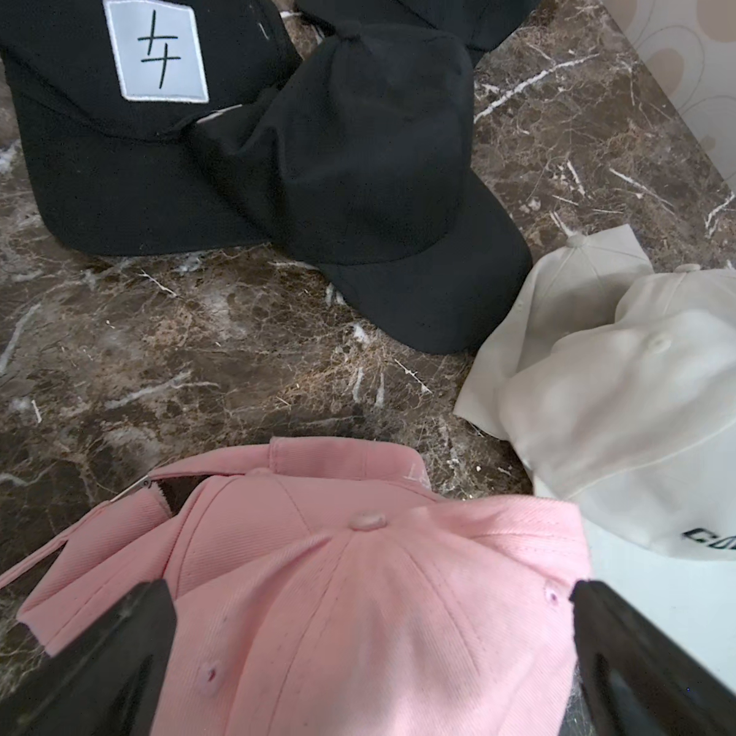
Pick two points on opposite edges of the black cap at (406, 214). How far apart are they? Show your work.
Physical span ≈ 19.9 cm
Opposite edges: (304, 63), (488, 334)
Apparent span = sqrt((488 - 304)^2 + (334 - 63)^2) = 328 px
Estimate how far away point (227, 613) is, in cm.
12.7
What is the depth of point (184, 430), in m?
0.24
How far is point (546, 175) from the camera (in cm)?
40.3
